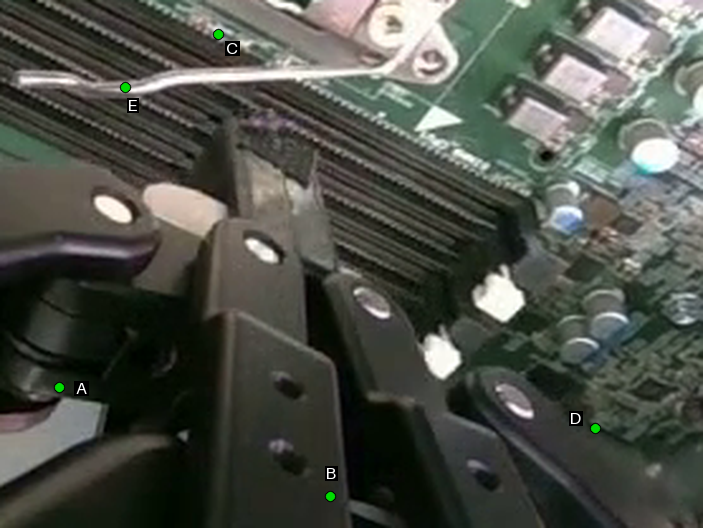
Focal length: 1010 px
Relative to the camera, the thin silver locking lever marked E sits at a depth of 190 millimetres.
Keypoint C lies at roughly 188 millimetres from the camera.
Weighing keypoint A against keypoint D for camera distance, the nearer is keypoint A.
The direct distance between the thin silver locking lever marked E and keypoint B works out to 126 millimetres.
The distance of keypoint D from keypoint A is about 179 millimetres.
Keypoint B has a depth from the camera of 84 millimetres.
